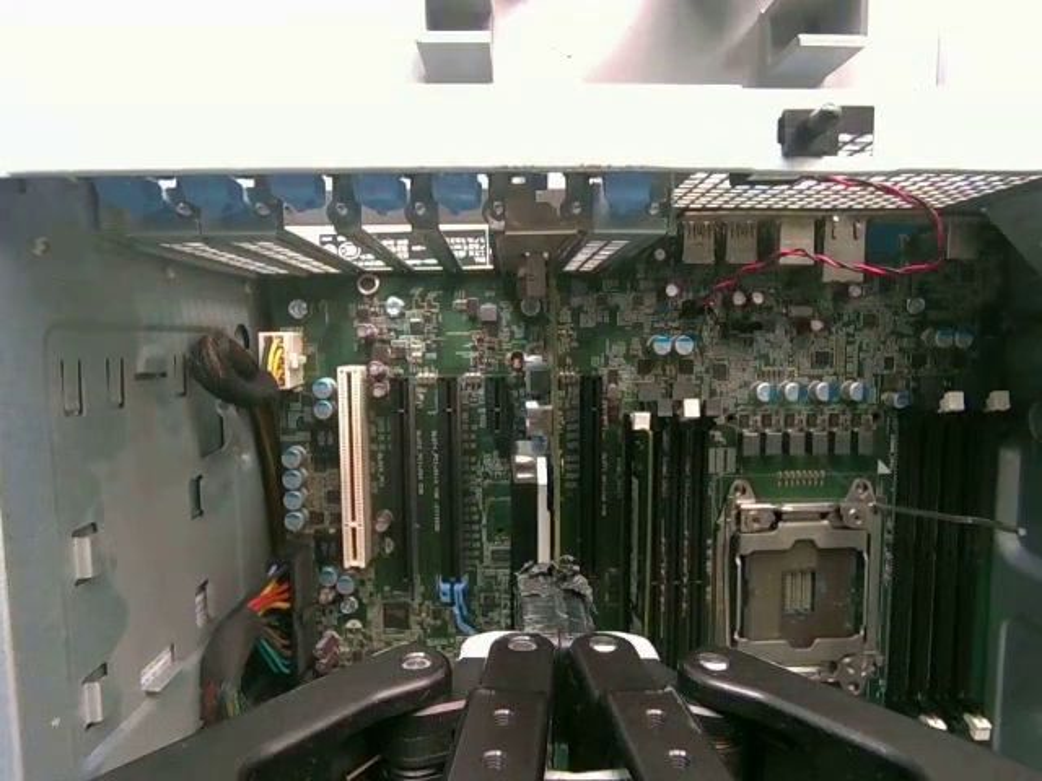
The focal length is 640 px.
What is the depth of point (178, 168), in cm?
12.6
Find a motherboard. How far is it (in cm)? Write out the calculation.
Position in the image: (660, 427)
Opposite edges: (281, 425), (986, 477)
Size in pixels = sqrt((986 - 281)**2 + (477 - 425)**2) = 707 px
Real size ~ 31.7 cm
Distance = focal length * real size / size in pixels = 640 * 31.7 / 707 = 28.7 cm
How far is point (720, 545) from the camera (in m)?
0.286
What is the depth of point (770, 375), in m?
0.283
